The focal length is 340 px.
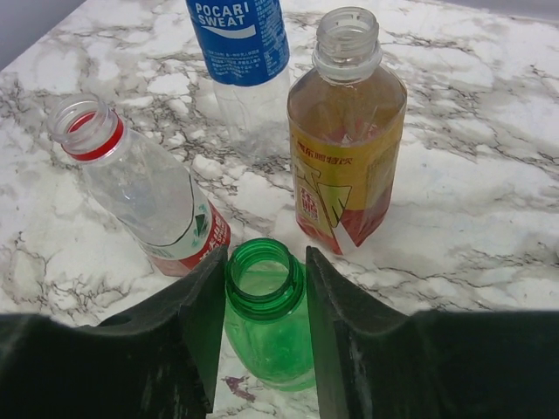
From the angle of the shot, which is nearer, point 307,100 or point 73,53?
point 307,100

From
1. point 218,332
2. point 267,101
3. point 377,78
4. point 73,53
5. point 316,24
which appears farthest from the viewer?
point 73,53

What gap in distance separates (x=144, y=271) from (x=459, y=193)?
291 mm

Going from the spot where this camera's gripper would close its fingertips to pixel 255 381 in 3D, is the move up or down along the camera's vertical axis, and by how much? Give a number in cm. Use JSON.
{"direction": "down", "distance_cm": 10.6}

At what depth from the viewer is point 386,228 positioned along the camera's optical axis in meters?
0.297

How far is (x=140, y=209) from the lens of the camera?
0.192 metres

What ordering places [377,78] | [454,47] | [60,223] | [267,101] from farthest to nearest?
1. [454,47]
2. [60,223]
3. [267,101]
4. [377,78]

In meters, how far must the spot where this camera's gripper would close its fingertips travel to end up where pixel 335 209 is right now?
0.086

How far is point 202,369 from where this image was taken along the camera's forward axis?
0.089 metres

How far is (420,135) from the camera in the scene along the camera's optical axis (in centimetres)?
34.0

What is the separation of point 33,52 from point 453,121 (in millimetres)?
579

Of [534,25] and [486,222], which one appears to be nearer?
[486,222]

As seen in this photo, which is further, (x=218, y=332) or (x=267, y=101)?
(x=267, y=101)

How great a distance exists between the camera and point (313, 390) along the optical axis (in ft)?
0.799

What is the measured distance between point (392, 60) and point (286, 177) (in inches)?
7.83

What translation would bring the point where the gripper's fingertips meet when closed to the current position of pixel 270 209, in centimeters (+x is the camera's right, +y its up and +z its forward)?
(-0.5, 2.1, 17.1)

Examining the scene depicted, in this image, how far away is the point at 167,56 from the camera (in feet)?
1.484

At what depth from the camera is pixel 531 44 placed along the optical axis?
38.1 centimetres

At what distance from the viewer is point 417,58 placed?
39.3cm

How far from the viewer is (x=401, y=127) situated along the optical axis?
188 millimetres

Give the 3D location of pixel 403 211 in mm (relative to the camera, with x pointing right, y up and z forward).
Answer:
(107, 0, 302)

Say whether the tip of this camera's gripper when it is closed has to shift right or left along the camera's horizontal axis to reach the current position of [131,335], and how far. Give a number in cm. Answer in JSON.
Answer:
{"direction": "left", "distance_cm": 1.8}

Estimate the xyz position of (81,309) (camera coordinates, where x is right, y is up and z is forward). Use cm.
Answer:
(-17.5, -8.5, 29.5)

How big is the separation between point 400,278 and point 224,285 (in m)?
0.195

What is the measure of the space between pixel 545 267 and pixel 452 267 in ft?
0.227

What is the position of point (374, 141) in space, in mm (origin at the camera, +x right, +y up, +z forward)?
(47, 36, 174)

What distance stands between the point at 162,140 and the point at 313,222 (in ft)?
0.708
